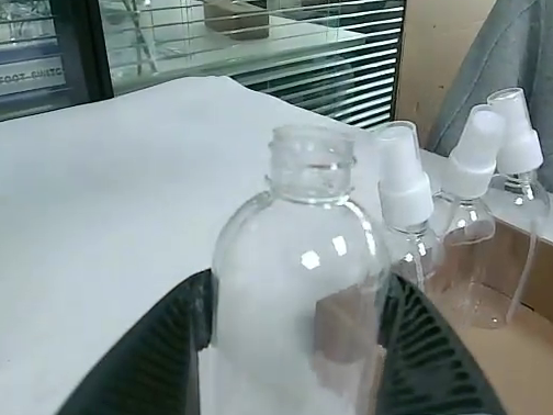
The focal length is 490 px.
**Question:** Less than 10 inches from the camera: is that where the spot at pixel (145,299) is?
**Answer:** No

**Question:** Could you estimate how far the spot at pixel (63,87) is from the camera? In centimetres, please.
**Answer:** 75.4 centimetres

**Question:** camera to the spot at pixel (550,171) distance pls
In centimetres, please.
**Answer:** 49.1 centimetres

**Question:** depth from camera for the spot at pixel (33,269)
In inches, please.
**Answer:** 14.8 inches

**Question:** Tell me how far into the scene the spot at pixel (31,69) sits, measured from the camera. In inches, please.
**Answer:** 29.3 inches

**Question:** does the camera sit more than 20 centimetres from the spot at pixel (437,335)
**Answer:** No

